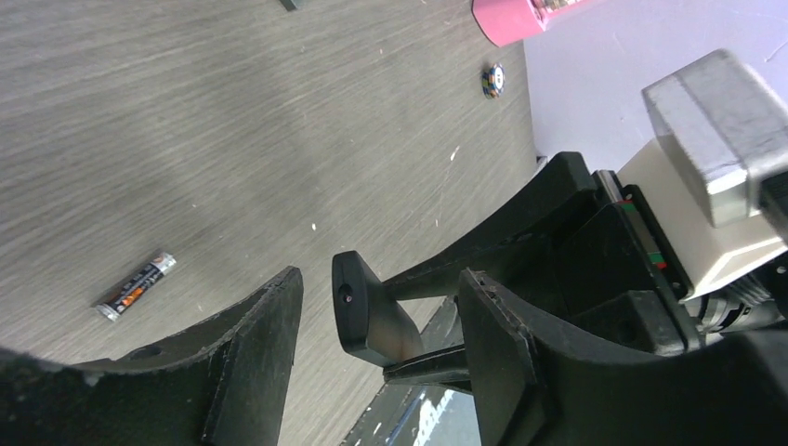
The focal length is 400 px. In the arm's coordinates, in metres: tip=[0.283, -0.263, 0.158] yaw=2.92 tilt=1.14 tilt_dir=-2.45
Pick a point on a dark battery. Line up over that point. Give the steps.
Dark battery: at (157, 268)
Where the gripper would land: (190, 244)
Offset right in the picture ≈ -0.022 m
Offset up in the picture ≈ -0.010 m
Picture right, in the arm's axes = (cos(yaw), sin(yaw)) = (cos(2.92), sin(2.92)) = (-0.976, 0.220)
Picture up, in the arm's axes = (-sin(yaw), cos(yaw)) = (-0.220, -0.976)
Move = offset right · picture right + offset up · picture up = -0.022 · (-0.976, 0.220) + (-0.010) · (-0.220, -0.976) = (0.024, 0.005) m
Target = tip + move = (0.283, -0.263) + (0.024, 0.005) = (0.307, -0.258) m
Distance to move = √(0.024² + 0.005²) = 0.025 m
Lined up already (within 0.02 m)? 0.025 ≥ 0.02, so no
